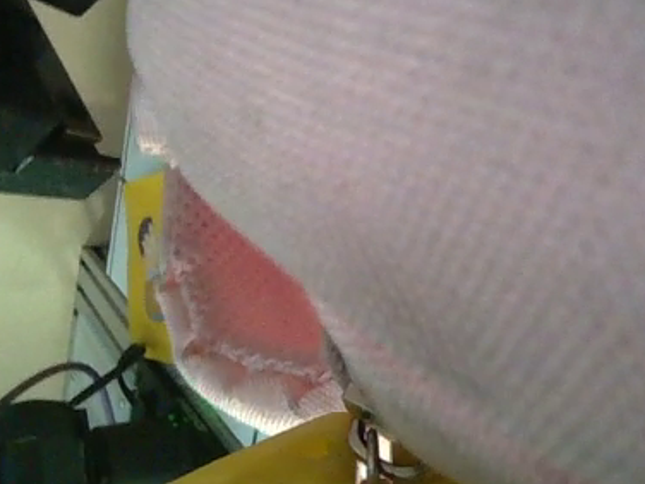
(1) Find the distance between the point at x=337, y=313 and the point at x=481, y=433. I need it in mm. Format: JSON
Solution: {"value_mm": 21}
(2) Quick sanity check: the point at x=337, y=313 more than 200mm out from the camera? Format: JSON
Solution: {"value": false}
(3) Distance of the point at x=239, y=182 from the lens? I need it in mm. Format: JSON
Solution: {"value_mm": 81}
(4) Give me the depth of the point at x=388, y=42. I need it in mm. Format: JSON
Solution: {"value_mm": 60}
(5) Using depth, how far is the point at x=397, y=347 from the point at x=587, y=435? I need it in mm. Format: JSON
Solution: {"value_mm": 22}
